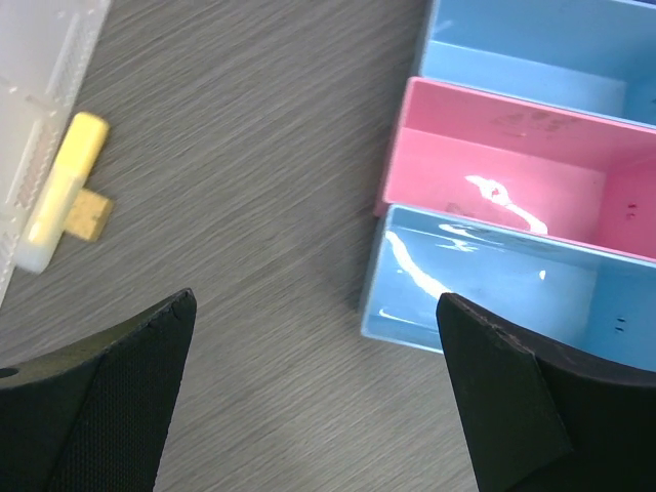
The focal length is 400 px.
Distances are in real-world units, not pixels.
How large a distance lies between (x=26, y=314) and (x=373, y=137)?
283 mm

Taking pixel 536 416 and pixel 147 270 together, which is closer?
pixel 536 416

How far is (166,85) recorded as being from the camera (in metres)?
0.302

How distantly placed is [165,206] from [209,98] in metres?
0.087

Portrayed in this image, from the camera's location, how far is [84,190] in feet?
0.928

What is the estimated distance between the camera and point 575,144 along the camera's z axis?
0.258 metres

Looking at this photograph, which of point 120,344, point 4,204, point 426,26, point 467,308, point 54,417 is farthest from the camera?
point 4,204

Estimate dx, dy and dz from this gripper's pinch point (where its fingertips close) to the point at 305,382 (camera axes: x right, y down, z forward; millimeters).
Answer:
(-13, 77, 134)

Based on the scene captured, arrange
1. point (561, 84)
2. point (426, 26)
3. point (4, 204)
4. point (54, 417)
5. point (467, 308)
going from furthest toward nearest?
point (561, 84) > point (4, 204) > point (426, 26) > point (467, 308) > point (54, 417)

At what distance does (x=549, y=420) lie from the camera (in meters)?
0.078

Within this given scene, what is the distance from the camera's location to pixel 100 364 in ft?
0.281

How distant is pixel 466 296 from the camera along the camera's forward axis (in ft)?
0.941

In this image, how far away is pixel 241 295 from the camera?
289mm

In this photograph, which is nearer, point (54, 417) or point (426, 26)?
point (54, 417)

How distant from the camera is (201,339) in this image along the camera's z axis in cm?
28.6

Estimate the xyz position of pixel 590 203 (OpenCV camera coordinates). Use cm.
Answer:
(19.2, -3.3, 29.2)

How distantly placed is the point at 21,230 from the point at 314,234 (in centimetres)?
21.0

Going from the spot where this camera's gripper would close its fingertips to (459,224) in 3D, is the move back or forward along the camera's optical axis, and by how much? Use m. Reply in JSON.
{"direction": "forward", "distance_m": 0.079}

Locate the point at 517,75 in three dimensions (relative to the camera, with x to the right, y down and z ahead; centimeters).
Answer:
(14.1, -13.0, 29.9)

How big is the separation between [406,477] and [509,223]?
0.194m

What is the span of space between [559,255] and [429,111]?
0.124m

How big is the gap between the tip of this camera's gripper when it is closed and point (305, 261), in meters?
0.142

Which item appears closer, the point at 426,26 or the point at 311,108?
the point at 426,26

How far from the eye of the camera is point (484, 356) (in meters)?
0.109

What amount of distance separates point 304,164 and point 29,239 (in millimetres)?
201

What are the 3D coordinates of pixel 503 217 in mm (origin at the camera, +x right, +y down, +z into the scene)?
(127, -22, 292)

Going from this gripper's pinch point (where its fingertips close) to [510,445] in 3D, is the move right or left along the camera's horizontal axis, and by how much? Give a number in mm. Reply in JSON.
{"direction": "right", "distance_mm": 46}
